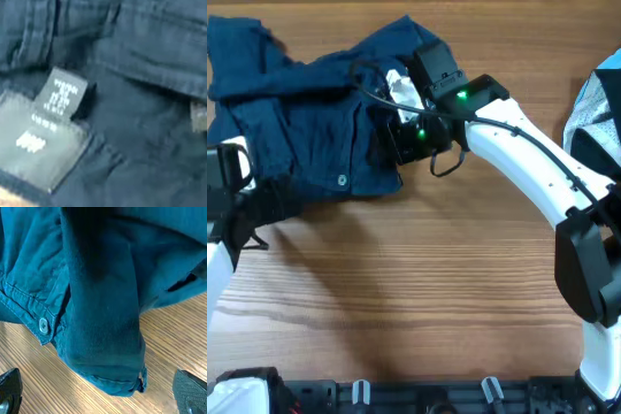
Please compute the straight-line distance between the spot at pixel (119, 2) and the spot at pixel (18, 189). (Unit: cm) Round it.
Answer:
9
Please compute the straight-line distance between the spot at pixel (125, 77) and the spot at pixel (186, 57). (Unit: cm) Round it.
Answer:
3
Please compute the straight-line distance between the spot at pixel (169, 64) and the spot at pixel (204, 19). (Unit: cm) Round it.
Answer:
2
